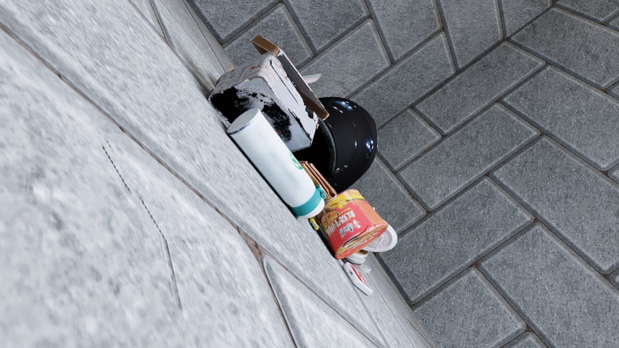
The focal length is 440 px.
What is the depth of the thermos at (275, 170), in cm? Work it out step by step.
Edge pixels: (238, 116), (318, 213)
Real size parallel to the image plane ≈ 22.5 cm
Size in the image = √((318 − 238)² + (213 − 116)²) = 126 px
Distance from the camera = focal length × real size / size in the image = 440 × 22.5 / 126 = 78.6 cm
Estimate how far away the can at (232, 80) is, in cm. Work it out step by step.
Edge pixels: (211, 96), (250, 76)
Real size parallel to the image plane ≈ 10.6 cm
Size in the image = √((250 − 211)² + (96 − 76)²) = 44 px
Distance from the camera = focal length × real size / size in the image = 440 × 10.6 / 44 = 106.0 cm
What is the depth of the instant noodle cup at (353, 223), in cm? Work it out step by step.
Edge pixels: (335, 258), (385, 221)
Real size parallel to the image plane ≈ 13.8 cm
Size in the image = √((385 − 335)² + (258 − 221)²) = 62 px
Distance from the camera = focal length × real size / size in the image = 440 × 13.8 / 62 = 97.9 cm
